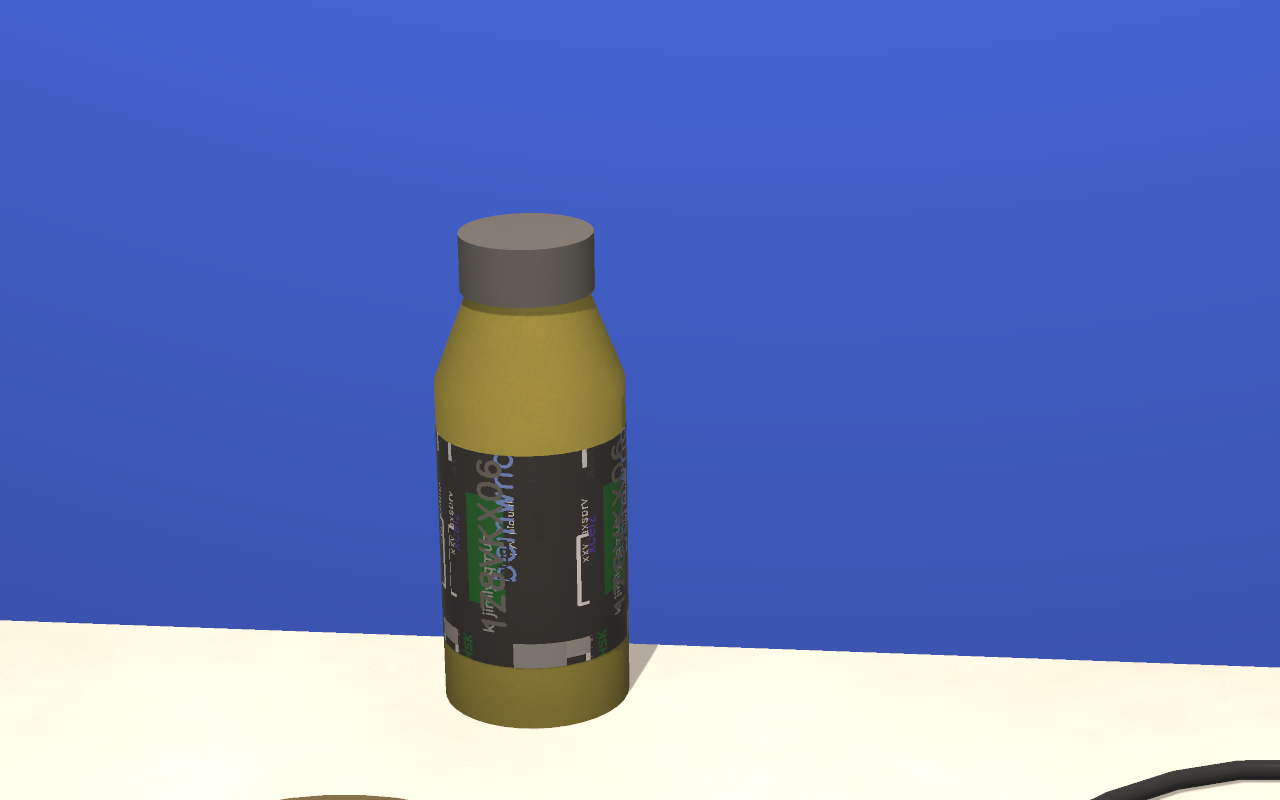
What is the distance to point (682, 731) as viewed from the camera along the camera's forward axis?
0.593 m

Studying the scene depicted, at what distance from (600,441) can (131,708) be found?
0.128 meters

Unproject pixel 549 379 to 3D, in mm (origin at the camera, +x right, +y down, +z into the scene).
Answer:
(-20, -4, 570)

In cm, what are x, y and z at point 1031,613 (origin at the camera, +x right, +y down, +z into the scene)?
(13.4, 7.3, 90.4)

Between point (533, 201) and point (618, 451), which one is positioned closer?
point (618, 451)

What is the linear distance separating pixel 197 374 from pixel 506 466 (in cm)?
35.8

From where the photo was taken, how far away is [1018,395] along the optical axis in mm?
879

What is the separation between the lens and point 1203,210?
0.851 metres

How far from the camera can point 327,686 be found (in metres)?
0.617

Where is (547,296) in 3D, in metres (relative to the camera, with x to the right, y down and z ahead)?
(-0.020, -0.022, 0.568)

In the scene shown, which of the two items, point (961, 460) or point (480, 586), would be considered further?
point (961, 460)

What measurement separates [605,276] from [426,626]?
0.480 ft

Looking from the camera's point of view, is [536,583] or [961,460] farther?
[961,460]

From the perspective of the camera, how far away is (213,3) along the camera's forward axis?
34.06 inches

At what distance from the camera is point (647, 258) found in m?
0.878

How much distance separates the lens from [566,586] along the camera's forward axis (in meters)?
0.585

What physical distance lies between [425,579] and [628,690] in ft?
1.057

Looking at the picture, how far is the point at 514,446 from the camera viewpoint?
0.572 m

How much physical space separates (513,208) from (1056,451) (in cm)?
19.9

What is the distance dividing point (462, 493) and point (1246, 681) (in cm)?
18.9

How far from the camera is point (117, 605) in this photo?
0.943 metres
